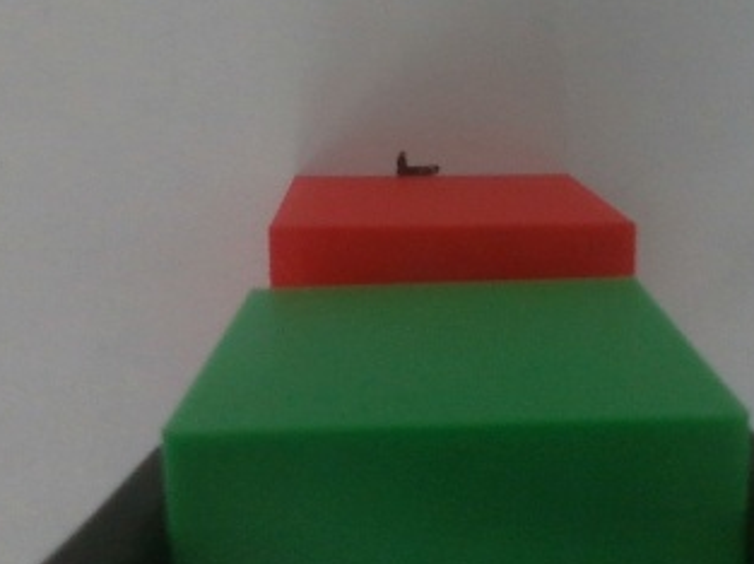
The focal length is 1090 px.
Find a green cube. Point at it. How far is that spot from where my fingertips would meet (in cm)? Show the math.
Where the fingertips would meet: at (465, 525), depth: about 11.9 cm
Green cube: at (458, 449), depth: about 10.1 cm
Ahead = object depth - fingertip depth = 10.1 - 11.9 = -1.8 cm
Right of the fingertips: about -0.1 cm
Down from the fingertips: about -1.2 cm
Total distance = sqrt(ahead^2 + right^2 + down^2) = sqrt((-1.8)^2 + (-0.1)^2 + (-1.2)^2) = 2.2 cm
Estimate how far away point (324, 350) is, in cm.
12.6
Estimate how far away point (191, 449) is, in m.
0.099
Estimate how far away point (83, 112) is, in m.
0.183
